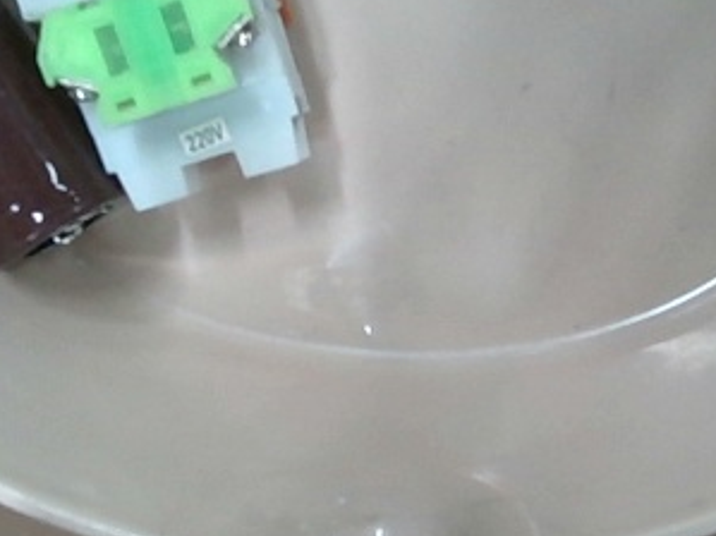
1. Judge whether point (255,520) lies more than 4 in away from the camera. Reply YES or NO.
YES.
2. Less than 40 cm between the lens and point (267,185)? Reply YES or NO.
YES.
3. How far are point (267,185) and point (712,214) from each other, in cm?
8.1 cm.
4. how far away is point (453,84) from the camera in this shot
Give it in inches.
6.6 in.
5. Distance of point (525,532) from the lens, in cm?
13.6 cm.
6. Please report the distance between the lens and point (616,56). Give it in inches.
6.4 in.
